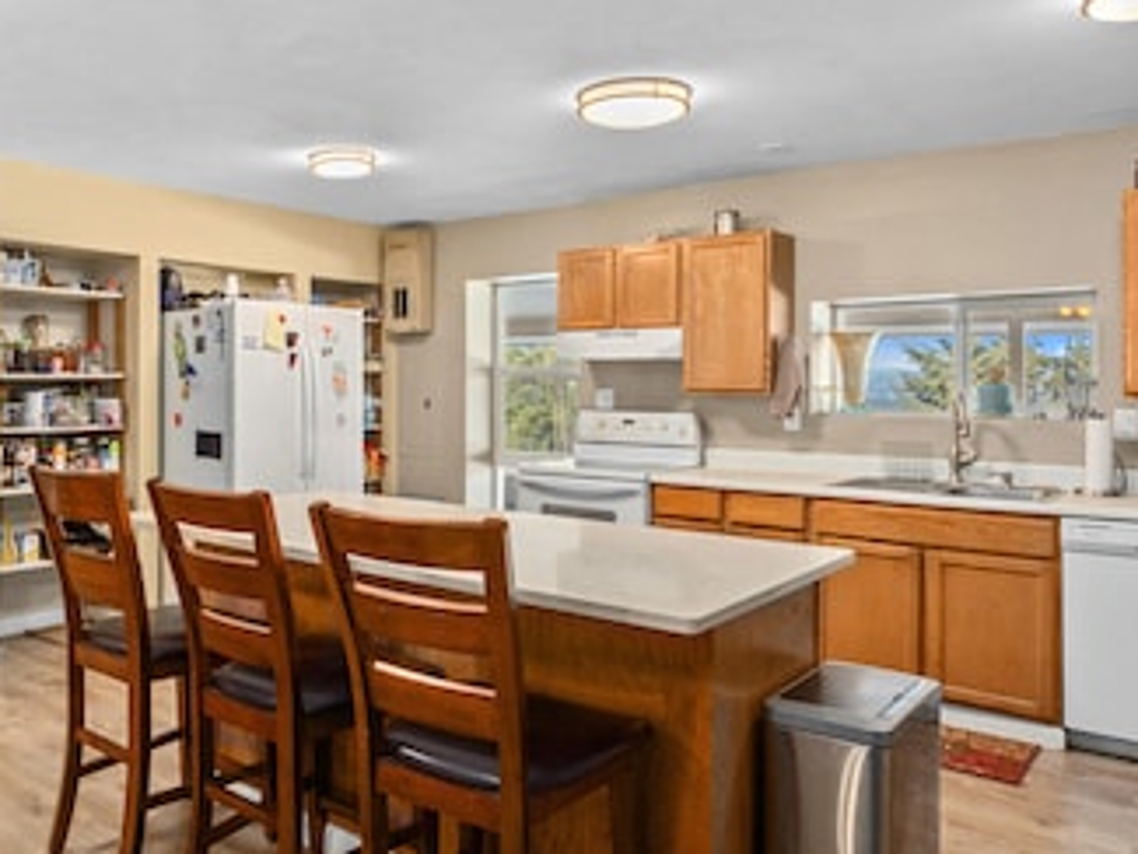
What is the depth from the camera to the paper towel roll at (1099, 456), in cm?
402.7
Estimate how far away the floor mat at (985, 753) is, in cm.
361.9
